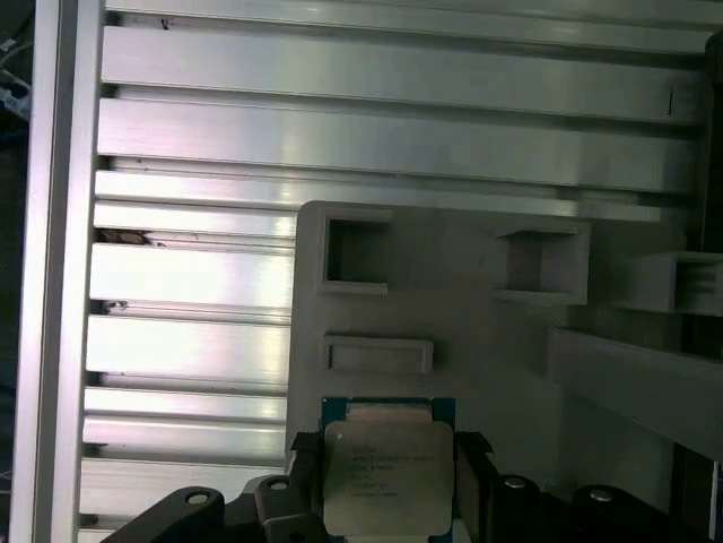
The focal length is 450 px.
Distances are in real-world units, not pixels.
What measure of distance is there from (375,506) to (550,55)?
25.0 centimetres

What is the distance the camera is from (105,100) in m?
0.24

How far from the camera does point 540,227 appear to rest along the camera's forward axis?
0.685 ft

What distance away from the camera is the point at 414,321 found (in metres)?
0.24

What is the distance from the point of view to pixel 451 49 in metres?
0.25

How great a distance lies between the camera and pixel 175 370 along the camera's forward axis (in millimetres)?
246

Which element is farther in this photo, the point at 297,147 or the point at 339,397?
the point at 297,147

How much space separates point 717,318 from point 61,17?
0.39 meters

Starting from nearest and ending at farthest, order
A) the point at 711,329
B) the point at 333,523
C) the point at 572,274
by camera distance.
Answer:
the point at 333,523, the point at 572,274, the point at 711,329

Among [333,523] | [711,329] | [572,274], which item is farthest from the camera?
[711,329]

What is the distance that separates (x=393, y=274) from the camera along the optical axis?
0.24 meters

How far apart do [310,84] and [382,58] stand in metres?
0.04

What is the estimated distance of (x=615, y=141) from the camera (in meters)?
0.25

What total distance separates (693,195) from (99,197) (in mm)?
335

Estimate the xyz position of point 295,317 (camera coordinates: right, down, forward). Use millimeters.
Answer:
(-36, 22, 241)

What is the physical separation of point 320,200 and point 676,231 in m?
0.20

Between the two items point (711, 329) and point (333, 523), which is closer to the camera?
point (333, 523)

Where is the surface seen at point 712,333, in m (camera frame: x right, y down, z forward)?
(0.190, 0.030, 0.239)

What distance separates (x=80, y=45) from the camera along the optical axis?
0.24m

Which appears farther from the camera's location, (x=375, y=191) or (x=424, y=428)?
(x=375, y=191)

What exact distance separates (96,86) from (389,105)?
161mm

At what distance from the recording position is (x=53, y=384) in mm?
244

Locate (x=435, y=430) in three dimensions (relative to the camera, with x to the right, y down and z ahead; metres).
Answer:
(0.024, 0.050, 0.145)
